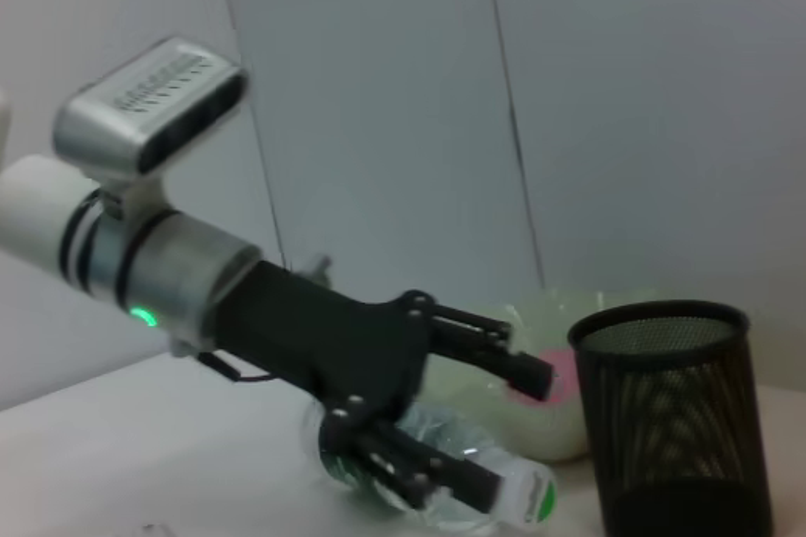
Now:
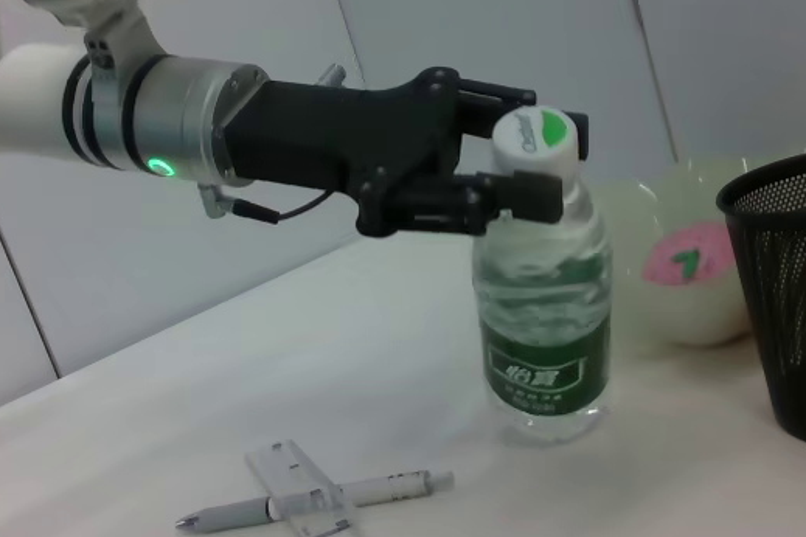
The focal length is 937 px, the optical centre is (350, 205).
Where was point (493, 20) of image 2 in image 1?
[393, 136]
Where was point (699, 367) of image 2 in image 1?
hidden
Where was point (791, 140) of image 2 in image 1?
[641, 282]
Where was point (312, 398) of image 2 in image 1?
[186, 479]
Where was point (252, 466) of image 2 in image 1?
out of view
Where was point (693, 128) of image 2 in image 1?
[559, 259]
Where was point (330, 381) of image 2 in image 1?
[204, 463]
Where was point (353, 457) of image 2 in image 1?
out of view
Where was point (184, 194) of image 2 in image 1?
hidden
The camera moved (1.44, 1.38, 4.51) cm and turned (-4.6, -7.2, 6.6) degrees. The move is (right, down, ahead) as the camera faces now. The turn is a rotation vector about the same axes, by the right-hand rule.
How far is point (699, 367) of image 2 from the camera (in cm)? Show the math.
Match in image 1: hidden, so can't triangulate
Estimated depth ~ 49.0 cm
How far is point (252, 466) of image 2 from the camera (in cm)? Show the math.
Match in image 1: out of view, so can't triangulate
Estimated depth ~ 53.2 cm
